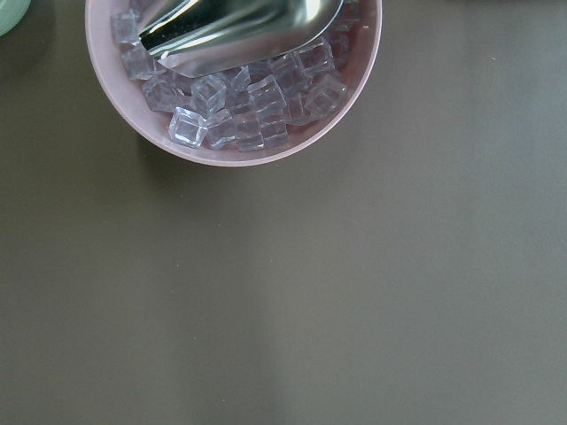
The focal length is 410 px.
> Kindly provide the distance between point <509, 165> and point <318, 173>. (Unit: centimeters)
16.9 centimeters
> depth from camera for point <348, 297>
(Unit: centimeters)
37.2 centimeters
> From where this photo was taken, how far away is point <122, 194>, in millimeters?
372 millimeters
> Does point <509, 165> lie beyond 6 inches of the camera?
Yep
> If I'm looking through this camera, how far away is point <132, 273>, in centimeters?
37.6 centimeters
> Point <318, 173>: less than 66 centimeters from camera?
Yep
